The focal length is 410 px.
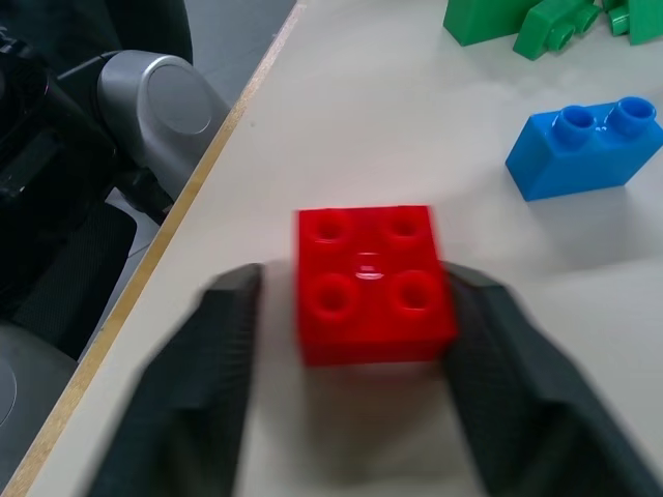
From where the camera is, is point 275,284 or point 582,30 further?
point 582,30

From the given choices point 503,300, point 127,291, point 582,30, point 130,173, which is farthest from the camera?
point 130,173

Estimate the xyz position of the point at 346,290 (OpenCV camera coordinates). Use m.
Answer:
(0.004, 0.008, 0.080)

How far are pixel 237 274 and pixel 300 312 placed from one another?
23 millimetres

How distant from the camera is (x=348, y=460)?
84mm

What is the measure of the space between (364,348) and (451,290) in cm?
2.1

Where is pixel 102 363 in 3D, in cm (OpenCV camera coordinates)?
(-5.2, 2.7, 9.5)

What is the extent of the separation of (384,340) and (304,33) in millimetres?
129

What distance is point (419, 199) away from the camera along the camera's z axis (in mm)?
117

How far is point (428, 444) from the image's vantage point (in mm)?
85

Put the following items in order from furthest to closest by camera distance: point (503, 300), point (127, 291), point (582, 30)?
point (582, 30) → point (127, 291) → point (503, 300)

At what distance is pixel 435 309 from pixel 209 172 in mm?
80

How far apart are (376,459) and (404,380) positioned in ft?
0.058

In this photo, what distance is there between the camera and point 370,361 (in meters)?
0.092

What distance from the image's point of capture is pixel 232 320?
0.259ft

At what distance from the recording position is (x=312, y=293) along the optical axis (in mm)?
80

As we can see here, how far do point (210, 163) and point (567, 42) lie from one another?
0.136m

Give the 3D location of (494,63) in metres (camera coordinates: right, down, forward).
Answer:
(0.061, -0.066, 0.146)

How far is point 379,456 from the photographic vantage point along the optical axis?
0.084 metres

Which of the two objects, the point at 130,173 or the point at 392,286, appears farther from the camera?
the point at 130,173

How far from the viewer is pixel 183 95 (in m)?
0.307

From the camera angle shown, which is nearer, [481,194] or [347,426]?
[347,426]

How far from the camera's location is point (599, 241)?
109 millimetres
